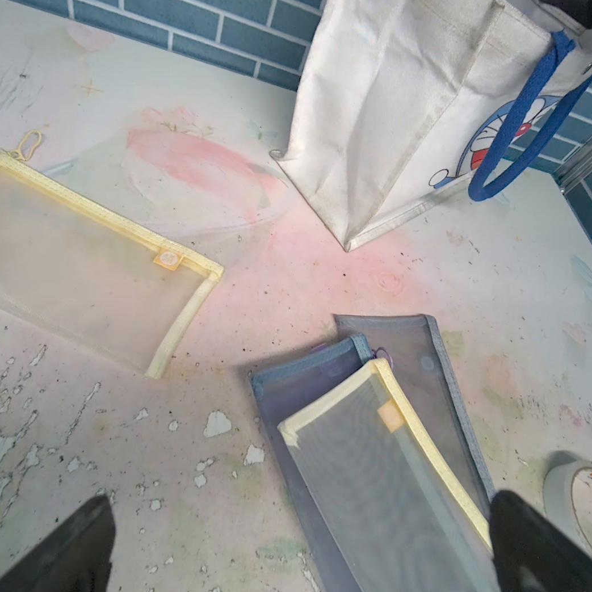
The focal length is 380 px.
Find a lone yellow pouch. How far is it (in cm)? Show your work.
Pixel: (45, 253)
Edges: (16, 316), (76, 192)
Apparent span = sqrt((76 - 16)^2 + (316 - 192)^2) = 138 px
Real span ≈ 11.6 cm
Depth = focal length * real span / apparent span = 380 * 11.6 / 138 = 31.9 cm
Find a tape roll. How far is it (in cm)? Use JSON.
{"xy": [559, 485], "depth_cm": 35.2}
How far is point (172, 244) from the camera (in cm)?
35.3
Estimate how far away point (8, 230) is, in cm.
30.5
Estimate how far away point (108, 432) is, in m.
0.262
